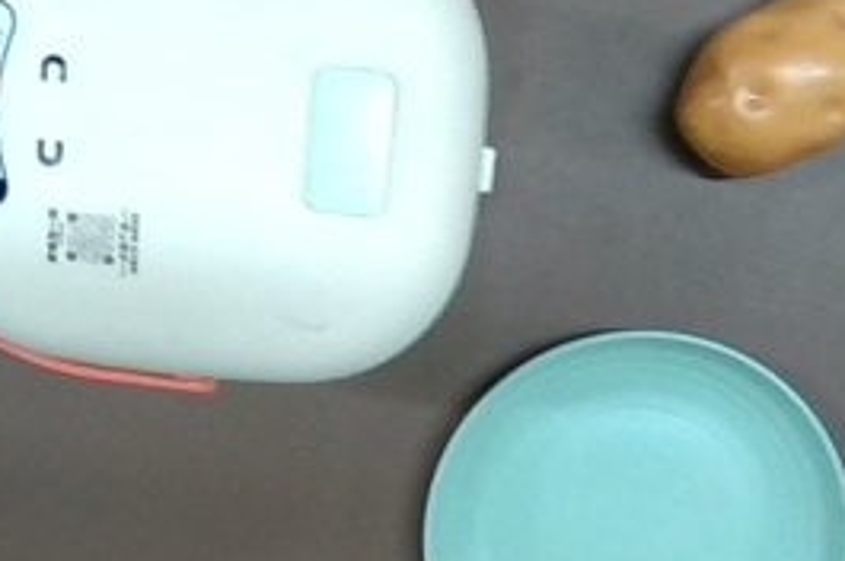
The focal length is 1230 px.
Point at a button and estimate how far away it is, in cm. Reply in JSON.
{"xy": [352, 125], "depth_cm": 37.9}
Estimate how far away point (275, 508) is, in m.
0.59
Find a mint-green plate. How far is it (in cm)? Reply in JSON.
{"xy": [642, 537], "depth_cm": 58.2}
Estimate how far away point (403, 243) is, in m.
0.39
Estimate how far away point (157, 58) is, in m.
0.38
